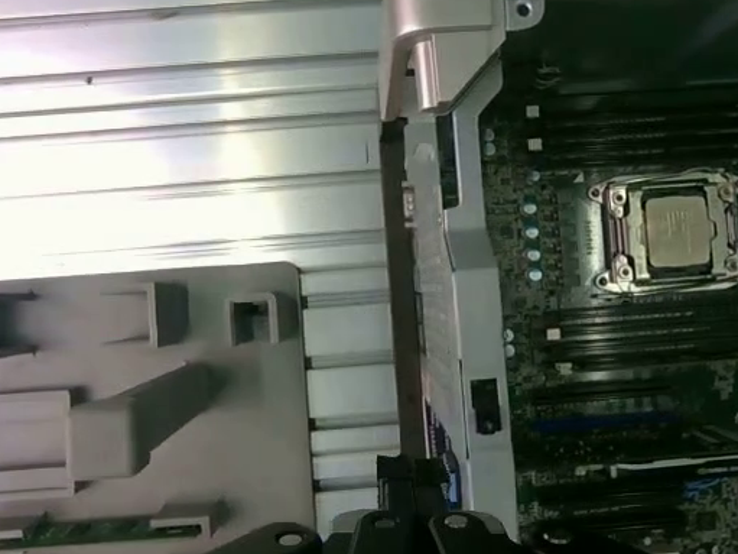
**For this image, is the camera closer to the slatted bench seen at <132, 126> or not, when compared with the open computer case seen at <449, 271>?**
no

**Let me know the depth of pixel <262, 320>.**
14.1 in

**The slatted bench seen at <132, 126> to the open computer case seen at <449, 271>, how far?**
10.5 in

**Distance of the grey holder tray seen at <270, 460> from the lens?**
14.4 in

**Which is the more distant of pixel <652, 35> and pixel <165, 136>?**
pixel <165, 136>

